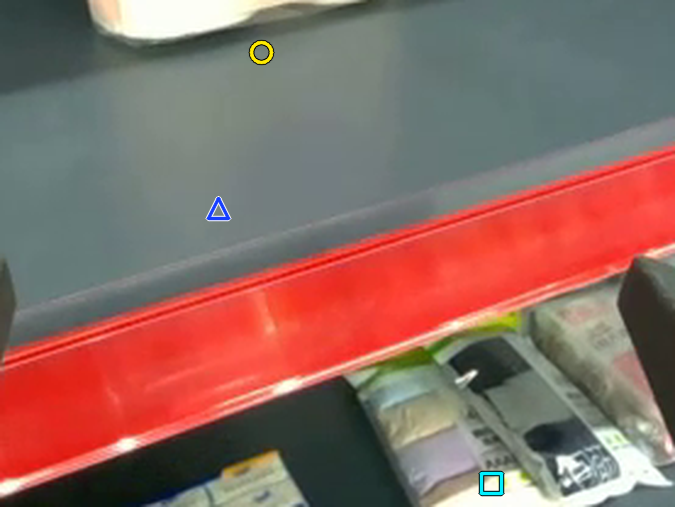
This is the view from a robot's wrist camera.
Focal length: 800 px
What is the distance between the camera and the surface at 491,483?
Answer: I'd estimate 0.624 metres.
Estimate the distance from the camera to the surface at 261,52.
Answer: It's about 0.354 metres away.
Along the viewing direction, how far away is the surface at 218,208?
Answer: The surface at 218,208 sits about 0.264 metres away.
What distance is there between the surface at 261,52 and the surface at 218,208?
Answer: Around 0.115 metres, point to point.
